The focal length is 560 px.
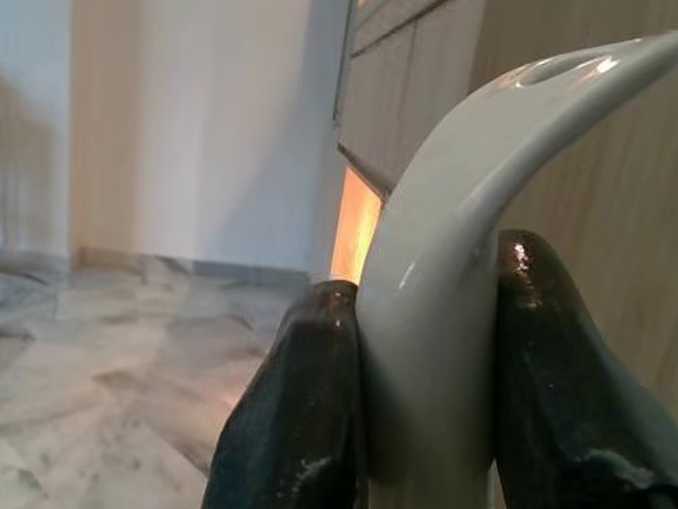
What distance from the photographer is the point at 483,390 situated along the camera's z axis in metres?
0.073

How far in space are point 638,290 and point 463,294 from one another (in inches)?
34.66

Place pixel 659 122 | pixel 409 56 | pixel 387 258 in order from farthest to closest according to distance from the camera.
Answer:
pixel 409 56 > pixel 659 122 > pixel 387 258

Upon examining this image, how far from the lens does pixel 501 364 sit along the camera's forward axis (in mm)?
70

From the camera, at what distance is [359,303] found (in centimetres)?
7.5

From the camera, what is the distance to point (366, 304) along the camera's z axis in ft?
0.242

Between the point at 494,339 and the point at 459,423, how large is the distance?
0.012m

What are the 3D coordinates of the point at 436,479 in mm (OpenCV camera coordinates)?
(14, 31, 78)

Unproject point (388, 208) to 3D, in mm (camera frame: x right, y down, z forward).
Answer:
(7, -6, 78)

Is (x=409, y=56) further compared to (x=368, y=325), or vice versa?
(x=409, y=56)

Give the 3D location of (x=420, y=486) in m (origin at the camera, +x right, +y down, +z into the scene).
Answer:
(0.012, 0.033, 0.078)

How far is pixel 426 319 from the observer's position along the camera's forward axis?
6.9cm

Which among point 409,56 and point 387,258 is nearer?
point 387,258

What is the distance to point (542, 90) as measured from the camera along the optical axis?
67 mm

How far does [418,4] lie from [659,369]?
81.6cm

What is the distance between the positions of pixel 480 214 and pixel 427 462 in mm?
35

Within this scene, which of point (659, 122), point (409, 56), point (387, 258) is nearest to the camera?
point (387, 258)

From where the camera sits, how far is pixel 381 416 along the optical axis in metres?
0.075

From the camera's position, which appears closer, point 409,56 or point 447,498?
point 447,498

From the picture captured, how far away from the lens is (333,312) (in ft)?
0.251

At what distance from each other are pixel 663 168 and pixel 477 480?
0.861 m

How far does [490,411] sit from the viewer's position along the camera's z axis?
0.245ft

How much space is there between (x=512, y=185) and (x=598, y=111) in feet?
0.040
